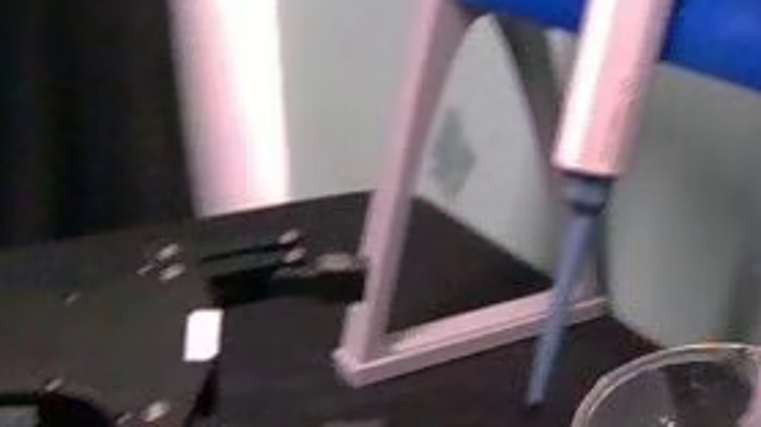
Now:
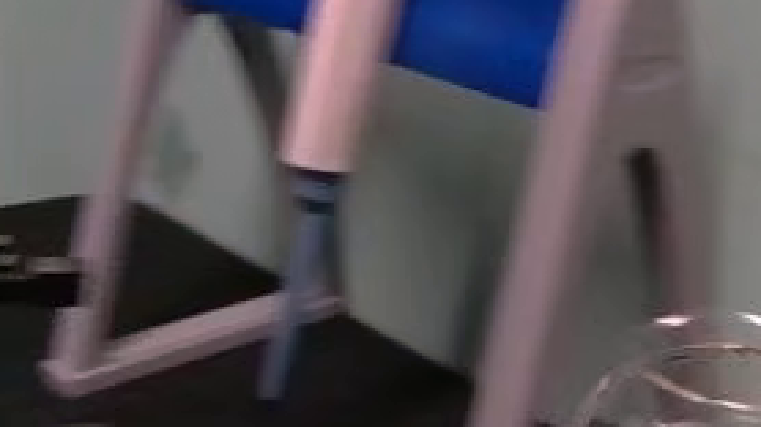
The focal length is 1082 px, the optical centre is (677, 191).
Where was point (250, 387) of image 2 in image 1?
[517, 386]
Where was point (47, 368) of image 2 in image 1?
[337, 356]
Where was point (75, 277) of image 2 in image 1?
[359, 274]
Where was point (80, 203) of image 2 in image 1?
[370, 199]
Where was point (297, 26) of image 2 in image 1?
[572, 25]
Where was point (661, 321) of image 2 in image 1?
out of view
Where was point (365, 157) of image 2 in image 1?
[635, 158]
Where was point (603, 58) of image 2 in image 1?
out of view
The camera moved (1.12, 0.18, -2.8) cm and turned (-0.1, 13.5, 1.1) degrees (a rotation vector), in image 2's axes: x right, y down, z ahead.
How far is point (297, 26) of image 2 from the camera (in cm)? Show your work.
In image 1: (572, 25)
Lens distortion: small
Corrected for the turn = (572, 25) rotated by (0.1, -13.5, -1.1) degrees = (300, 19)
Shift in y = 19 − 26 = -7 px, too small to triangulate
Depth by eye ≈ 47.3 cm
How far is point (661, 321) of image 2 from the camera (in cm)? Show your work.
In image 1: out of view, so can't triangulate
Depth by eye ≈ 45.4 cm
